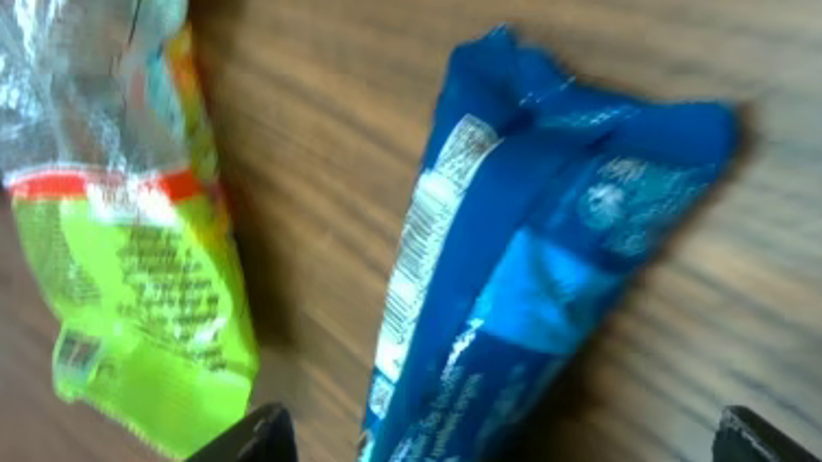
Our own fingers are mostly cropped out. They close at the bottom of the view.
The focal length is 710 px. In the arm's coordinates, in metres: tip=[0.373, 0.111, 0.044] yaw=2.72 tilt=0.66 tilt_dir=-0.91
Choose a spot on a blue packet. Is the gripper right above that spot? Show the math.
Blue packet: at (565, 168)
Where the gripper would land: (662, 329)
Offset right in the image ≈ -0.008 m
Offset up in the image ≈ 0.033 m
Image right, in the arm's axes = (cos(yaw), sin(yaw)) = (cos(2.72), sin(2.72)) = (-0.912, 0.409)
Image up, in the arm's axes = (-sin(yaw), cos(yaw)) = (-0.409, -0.912)
Move = offset right × image right + offset up × image up = -0.008 × (-0.912, 0.409) + 0.033 × (-0.409, -0.912) = (-0.006, -0.033) m
Target = tip + move = (0.373, 0.111) + (-0.006, -0.033) = (0.367, 0.078) m
Distance to move = √((-0.006)² + (-0.033)²) = 0.034 m
Lined up (within 0.02 m)? 0.034 ≥ 0.02, so no
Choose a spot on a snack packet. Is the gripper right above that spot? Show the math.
Snack packet: at (77, 70)
Where the gripper would land: (662, 329)
Offset right in the image ≈ -0.150 m
Offset up in the image ≈ 0.052 m
Image right, in the arm's axes = (cos(yaw), sin(yaw)) = (cos(2.72), sin(2.72)) = (-0.912, 0.409)
Image up, in the arm's axes = (-sin(yaw), cos(yaw)) = (-0.409, -0.912)
Move = offset right × image right + offset up × image up = -0.150 × (-0.912, 0.409) + 0.052 × (-0.409, -0.912) = (0.116, -0.109) m
Target = tip + move = (0.373, 0.111) + (0.116, -0.109) = (0.489, 0.002) m
Distance to move = √(0.116² + (-0.109)²) = 0.159 m
Lined up (within 0.02 m)? 0.159 ≥ 0.02, so no
